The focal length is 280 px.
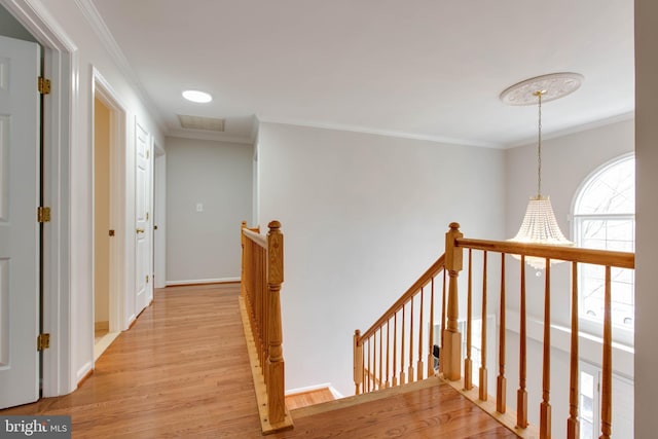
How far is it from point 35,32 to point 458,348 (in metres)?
2.83

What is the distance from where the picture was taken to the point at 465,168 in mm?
4465

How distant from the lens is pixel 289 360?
11.4 ft

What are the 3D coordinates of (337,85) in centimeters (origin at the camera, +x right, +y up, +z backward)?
(8, 125, -259)

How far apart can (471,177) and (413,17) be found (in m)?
3.39

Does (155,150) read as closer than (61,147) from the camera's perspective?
No

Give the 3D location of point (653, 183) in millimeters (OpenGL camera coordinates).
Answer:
(935, 104, -797)

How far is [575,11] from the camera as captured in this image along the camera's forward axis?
5.40 ft

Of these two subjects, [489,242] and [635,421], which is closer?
[635,421]

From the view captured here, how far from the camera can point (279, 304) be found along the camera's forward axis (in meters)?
1.37

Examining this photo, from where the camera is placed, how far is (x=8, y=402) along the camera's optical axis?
1.42 meters

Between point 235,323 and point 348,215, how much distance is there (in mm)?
1940

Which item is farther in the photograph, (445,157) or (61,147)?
(445,157)

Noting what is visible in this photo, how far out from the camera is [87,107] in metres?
1.73

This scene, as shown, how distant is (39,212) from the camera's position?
1460 mm

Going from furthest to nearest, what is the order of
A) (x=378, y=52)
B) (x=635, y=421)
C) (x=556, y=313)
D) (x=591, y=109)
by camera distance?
(x=556, y=313), (x=591, y=109), (x=378, y=52), (x=635, y=421)

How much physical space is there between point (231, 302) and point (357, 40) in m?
2.96

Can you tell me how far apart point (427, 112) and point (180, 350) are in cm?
342

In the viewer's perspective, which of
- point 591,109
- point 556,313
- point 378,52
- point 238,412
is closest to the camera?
point 238,412

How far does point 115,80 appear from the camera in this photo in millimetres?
2133

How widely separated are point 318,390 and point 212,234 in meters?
2.67

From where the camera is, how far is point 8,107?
1404mm

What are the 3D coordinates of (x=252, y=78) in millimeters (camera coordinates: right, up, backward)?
(-681, 1251, -2457)
